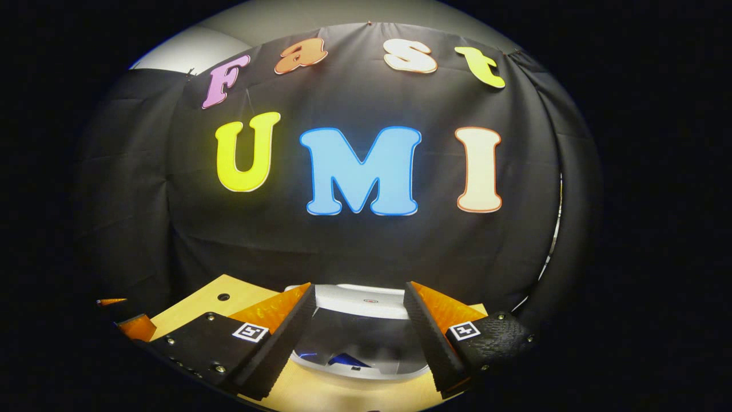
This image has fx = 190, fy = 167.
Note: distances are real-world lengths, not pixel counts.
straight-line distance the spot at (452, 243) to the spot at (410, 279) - 19.3 cm
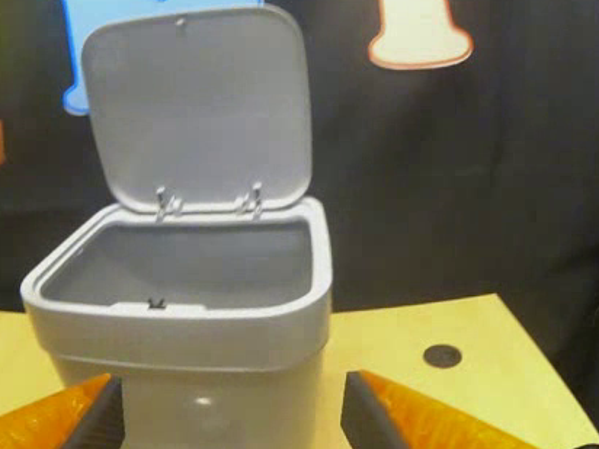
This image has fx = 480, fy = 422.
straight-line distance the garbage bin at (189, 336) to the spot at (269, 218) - 19.1 cm
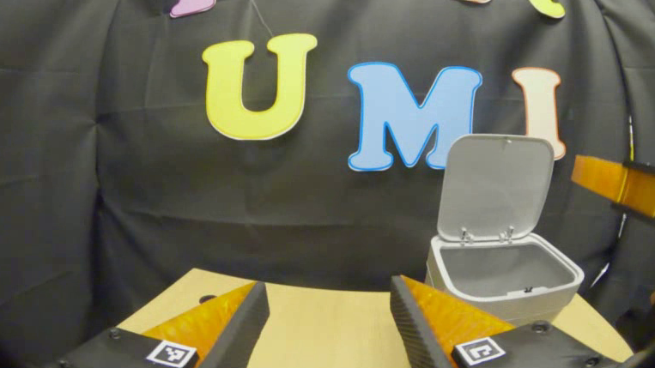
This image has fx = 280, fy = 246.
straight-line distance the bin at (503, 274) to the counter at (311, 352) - 43.6 cm
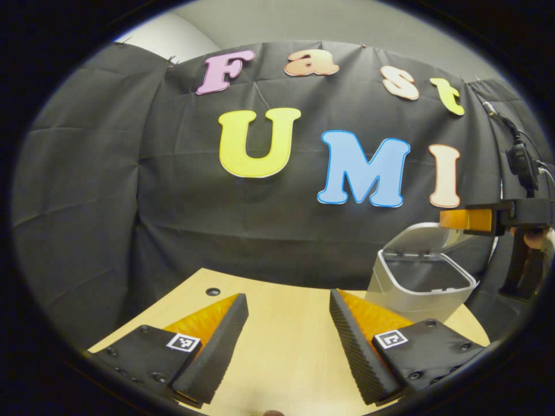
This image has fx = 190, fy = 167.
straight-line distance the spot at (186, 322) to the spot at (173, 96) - 113.3 cm
